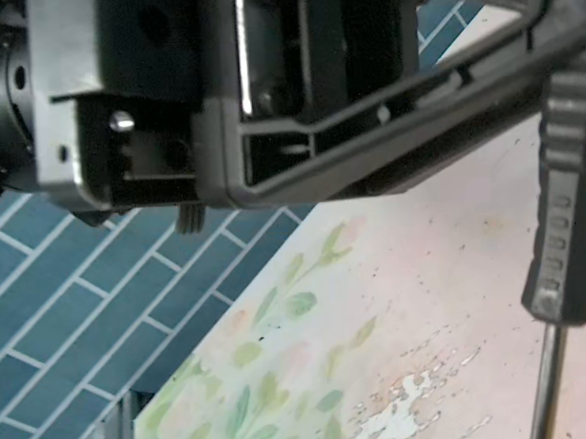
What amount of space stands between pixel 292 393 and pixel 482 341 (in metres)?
0.195

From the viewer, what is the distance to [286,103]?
10.9 centimetres

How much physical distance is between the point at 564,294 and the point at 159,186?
0.269 ft

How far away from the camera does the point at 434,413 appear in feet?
1.116

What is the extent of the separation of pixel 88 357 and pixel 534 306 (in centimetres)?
71.0

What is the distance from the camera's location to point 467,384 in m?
0.330

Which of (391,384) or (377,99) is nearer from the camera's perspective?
(377,99)

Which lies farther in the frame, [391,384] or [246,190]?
[391,384]

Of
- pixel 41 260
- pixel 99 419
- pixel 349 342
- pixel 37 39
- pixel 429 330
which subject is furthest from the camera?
pixel 99 419

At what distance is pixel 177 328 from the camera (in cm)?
75.7

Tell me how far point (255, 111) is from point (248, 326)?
20.95 inches

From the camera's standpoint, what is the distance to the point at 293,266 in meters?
0.627

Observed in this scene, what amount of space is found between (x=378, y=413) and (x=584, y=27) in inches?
13.58

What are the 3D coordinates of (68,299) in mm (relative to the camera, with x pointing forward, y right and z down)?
(716, -230, 81)

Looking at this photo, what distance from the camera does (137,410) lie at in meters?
0.736

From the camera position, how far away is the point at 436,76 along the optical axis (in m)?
0.091

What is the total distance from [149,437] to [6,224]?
0.253 metres

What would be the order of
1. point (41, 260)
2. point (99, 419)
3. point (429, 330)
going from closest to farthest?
point (429, 330) → point (41, 260) → point (99, 419)

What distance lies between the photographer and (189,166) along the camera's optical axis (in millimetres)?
119

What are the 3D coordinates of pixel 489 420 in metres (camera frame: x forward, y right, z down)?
(0.302, 0.114, 0.112)

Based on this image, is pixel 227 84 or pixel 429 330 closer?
pixel 227 84

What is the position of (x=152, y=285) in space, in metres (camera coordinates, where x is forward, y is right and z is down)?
(0.734, -0.151, 0.072)

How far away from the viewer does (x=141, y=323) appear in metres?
0.744
